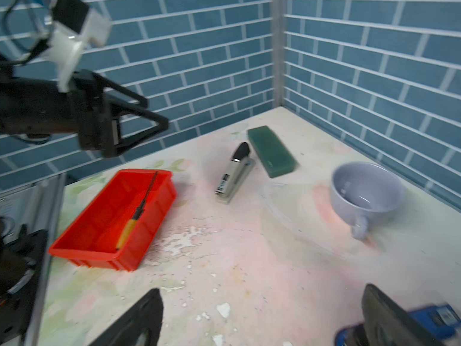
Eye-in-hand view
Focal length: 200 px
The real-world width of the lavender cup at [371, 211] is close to 13.0cm.
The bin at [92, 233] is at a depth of 39.9cm.
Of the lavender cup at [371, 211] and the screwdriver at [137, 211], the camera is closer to the lavender cup.
